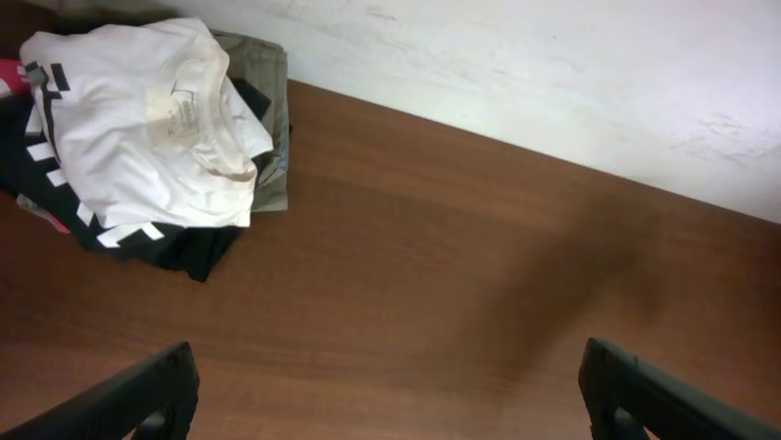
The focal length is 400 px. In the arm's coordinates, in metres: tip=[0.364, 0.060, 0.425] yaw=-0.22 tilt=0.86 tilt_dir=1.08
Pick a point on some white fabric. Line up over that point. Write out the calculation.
White fabric: at (161, 135)
Going straight down, the gripper lands at: (284, 367)
Error right in the picture ≈ -0.157 m
Error up in the picture ≈ 0.228 m
Picture right, in the arm's axes = (cos(yaw), sin(yaw)) = (cos(-0.22), sin(-0.22)) = (0.976, -0.218)
Picture up, in the arm's axes = (-sin(yaw), cos(yaw)) = (0.218, 0.976)
Move = error right × picture right + error up × picture up = -0.157 × (0.976, -0.218) + 0.228 × (0.218, 0.976) = (-0.104, 0.257) m
Target = tip + move = (0.364, 0.060) + (-0.104, 0.257) = (0.260, 0.317) m
Distance to move = √((-0.104)² + 0.257²) = 0.277 m
Lined up already (within 0.02 m)? 0.277 ≥ 0.02, so no
